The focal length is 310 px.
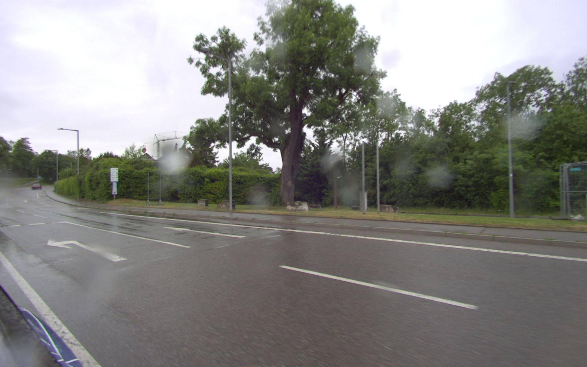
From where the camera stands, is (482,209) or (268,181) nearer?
(482,209)

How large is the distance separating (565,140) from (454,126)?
1032cm

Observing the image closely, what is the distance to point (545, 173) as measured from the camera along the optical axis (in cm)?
1757

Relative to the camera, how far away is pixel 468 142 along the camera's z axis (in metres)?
27.1

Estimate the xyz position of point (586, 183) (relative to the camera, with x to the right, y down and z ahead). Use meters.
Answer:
(17.03, 0.06, 17.44)

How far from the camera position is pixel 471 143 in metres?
26.9

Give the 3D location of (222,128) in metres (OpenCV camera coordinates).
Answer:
(-4.84, -3.83, 22.29)

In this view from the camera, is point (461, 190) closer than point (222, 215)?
No

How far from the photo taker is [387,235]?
859 centimetres

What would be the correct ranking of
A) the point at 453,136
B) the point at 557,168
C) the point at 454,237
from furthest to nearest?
1. the point at 453,136
2. the point at 557,168
3. the point at 454,237

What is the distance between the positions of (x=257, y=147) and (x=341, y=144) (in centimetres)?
2462

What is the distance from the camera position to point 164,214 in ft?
57.2

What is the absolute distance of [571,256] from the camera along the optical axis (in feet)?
18.8

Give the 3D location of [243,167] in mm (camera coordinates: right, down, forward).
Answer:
(-6744, -2156, 45301)

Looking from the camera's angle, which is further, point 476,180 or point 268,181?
point 268,181

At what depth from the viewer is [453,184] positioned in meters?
22.8

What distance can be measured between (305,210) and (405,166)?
1678 centimetres

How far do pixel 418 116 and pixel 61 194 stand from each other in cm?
6057

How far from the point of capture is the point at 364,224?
33.7 ft

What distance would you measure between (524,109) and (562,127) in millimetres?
17216

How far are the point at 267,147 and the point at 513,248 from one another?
1603 cm

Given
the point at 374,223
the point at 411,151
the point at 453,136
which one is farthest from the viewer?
the point at 411,151

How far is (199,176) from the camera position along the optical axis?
102 feet
